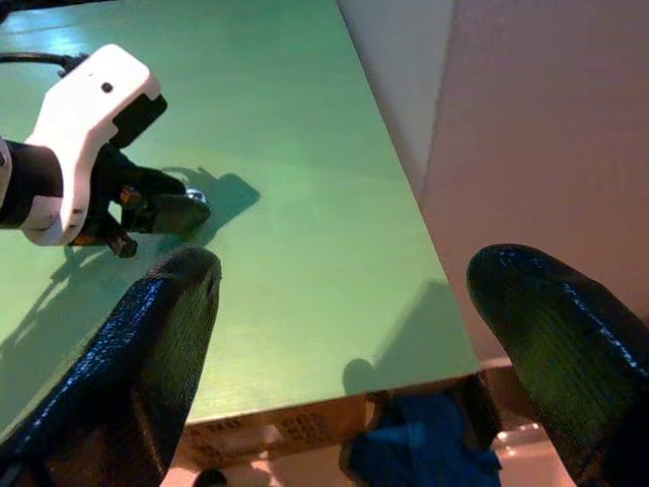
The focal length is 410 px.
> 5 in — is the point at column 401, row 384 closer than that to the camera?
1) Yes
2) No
2
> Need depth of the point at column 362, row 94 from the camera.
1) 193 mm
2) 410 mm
2
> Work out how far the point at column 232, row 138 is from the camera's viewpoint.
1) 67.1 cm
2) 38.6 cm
2
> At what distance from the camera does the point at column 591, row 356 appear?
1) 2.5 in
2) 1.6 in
1
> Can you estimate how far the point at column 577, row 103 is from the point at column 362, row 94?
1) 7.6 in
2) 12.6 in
1
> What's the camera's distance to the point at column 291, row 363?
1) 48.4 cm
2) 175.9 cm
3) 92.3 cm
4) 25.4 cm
4
